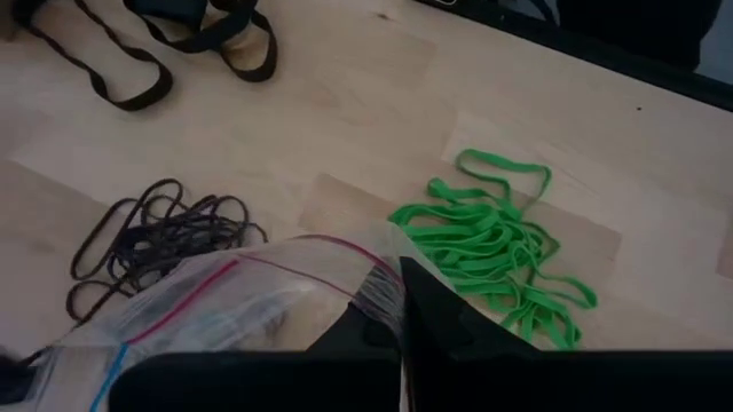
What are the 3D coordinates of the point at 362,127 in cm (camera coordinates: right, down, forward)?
(-0.5, -6.0, 27.4)

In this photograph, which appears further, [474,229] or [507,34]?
[507,34]

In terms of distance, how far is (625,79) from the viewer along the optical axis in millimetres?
272

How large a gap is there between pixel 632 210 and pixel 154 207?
338 mm

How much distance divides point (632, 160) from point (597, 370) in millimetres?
282

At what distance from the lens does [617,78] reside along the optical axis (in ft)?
0.894

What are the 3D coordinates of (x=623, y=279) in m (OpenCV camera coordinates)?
(0.169, 0.047, 0.244)

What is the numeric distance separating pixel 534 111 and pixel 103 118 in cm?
32.7

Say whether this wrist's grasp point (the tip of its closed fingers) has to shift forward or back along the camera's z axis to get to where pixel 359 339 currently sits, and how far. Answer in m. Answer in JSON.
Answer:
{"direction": "back", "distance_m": 0.048}

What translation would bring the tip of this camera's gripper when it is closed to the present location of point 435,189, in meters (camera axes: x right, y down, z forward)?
(0.035, -0.033, 0.144)

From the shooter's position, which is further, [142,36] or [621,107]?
[142,36]

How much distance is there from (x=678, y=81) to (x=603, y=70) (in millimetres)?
54

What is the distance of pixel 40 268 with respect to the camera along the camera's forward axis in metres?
0.263

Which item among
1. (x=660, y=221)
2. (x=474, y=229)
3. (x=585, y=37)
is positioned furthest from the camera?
(x=585, y=37)

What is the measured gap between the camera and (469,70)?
0.279m

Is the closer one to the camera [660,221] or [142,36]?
[660,221]

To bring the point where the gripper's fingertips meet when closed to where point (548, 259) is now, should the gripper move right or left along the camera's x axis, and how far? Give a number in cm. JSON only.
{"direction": "right", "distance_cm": 11.0}

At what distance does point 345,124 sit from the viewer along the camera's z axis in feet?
0.902

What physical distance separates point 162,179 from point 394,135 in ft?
0.572

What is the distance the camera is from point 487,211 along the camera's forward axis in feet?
0.759

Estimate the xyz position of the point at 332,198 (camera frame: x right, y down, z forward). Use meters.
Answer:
(-0.026, -0.008, 0.264)

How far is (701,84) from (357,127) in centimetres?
25.3

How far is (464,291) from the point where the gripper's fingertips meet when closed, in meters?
0.143

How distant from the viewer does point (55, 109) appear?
28.7cm

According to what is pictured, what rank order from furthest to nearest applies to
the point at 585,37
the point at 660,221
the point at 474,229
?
the point at 585,37 > the point at 660,221 > the point at 474,229

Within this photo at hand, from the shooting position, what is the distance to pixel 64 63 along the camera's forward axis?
295 millimetres

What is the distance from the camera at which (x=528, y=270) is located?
0.788ft
